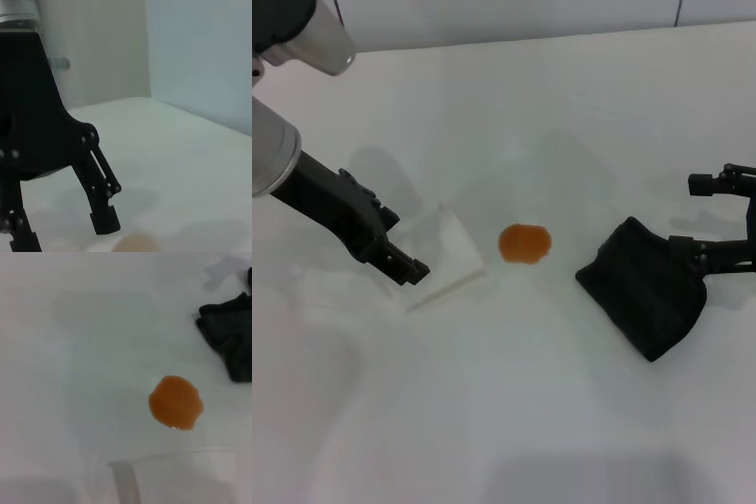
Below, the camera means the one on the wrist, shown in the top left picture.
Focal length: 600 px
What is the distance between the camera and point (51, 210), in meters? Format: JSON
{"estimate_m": 0.593}

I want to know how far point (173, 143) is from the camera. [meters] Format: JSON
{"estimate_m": 0.738}

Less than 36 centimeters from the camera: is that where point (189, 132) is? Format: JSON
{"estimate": false}

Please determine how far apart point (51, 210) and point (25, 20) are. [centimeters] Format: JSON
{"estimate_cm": 25.8}

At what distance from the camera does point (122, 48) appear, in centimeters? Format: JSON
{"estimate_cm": 126.9}

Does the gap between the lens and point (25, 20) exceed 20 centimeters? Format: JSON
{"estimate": true}

